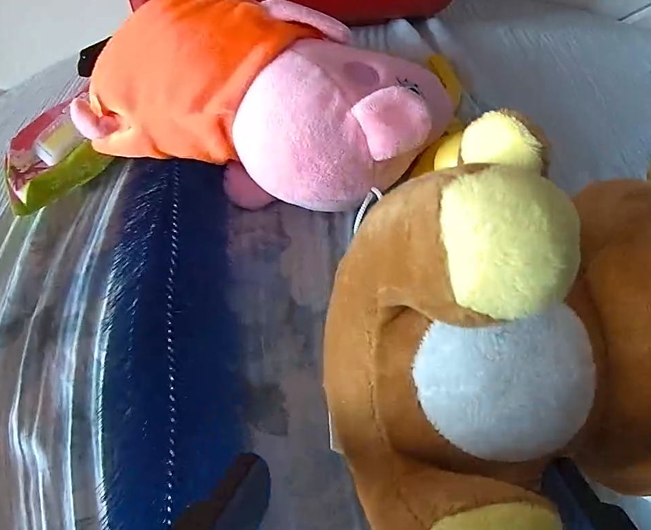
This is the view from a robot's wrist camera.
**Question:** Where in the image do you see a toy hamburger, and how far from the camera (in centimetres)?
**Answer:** Not in frame.

**Question:** Would point (523, 333) be more than 4 cm from the camera in this shot? (yes/no)
**Answer:** Yes.

**Question:** Locate a pink pig plush and estimate the distance from the camera (centimetres).
**Answer:** (267, 105), 16.2 cm

**Question:** From where this photo was taken, how far away is point (618, 44), in centimetres? Just the number.
**Answer:** 37.3

